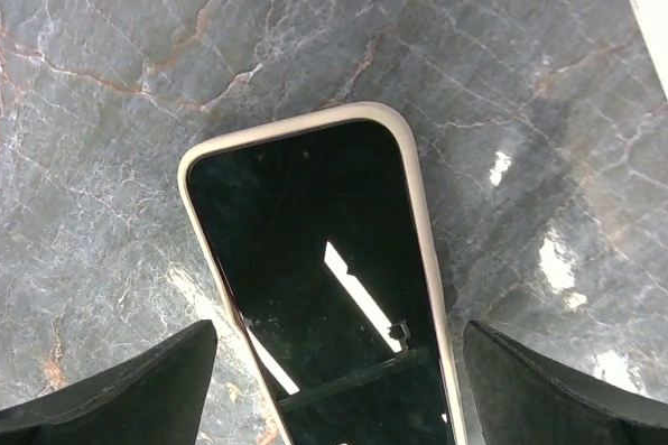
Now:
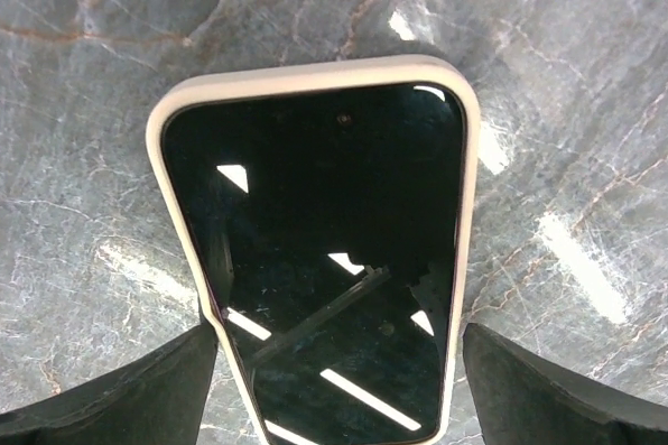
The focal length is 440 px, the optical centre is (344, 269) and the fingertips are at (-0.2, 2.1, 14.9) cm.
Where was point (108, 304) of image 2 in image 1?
[111, 282]
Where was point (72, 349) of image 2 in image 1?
[77, 312]
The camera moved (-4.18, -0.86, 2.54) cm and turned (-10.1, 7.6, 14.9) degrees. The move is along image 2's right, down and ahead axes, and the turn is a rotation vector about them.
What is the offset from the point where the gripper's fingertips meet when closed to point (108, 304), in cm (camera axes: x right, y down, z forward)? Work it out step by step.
In image 1: (111, 282)
Lens distortion: small
Corrected for the turn = (111, 282) rotated by (10.1, -7.6, -14.9) degrees = (33, 275)
Parallax in x = 33 - 108 = -75 px
Pixels from centre = 33 - 344 = -311 px
Depth = (focal length * move right - pixels from centre * move ahead) / parallax = (440 * (-4.18) - (-311) * 2.54) / (-75) = (-1839.2 - (-789.94)) / (-75) = -1049.26 / (-75) = 14.0 cm
Right of the camera = (x - centre x) * depth / focal length = (108 - 344) * 14.0 / 440 = -7.5 cm
Down from the camera = (y - centre y) * depth / focal length = (304 - 269) * 14.0 / 440 = 1.1 cm
Offset = (right, down, depth) - fingertips = (-7.5, 1.1, 14.0) - (-0.2, 2.1, 14.9) = (-7.3, -1.0, -0.9) cm
If I closed now, would that point be between the fingertips? no
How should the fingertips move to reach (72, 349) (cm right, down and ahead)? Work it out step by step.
In image 1: (77, 312)
Lens distortion: small
Corrected for the turn = (77, 312) rotated by (10.1, -7.6, -14.9) degrees = (8, 316)
Parallax in x = 8 - 72 = -64 px
Pixels from centre = 8 - 344 = -336 px
Depth = (focal length * move right - pixels from centre * move ahead) / parallax = (440 * (-4.18) - (-336) * 2.54) / (-64) = (-1839.2 - (-853.44)) / (-64) = -985.76 / (-64) = 15.4 cm
Right of the camera = (x - centre x) * depth / focal length = (72 - 344) * 15.4 / 440 = -9.5 cm
Down from the camera = (y - centre y) * depth / focal length = (349 - 269) * 15.4 / 440 = 2.8 cm
Offset = (right, down, depth) - fingertips = (-9.5, 2.8, 15.4) - (-0.2, 2.1, 14.9) = (-9.3, 0.7, 0.5) cm
If I closed now, would that point be between the fingertips? no
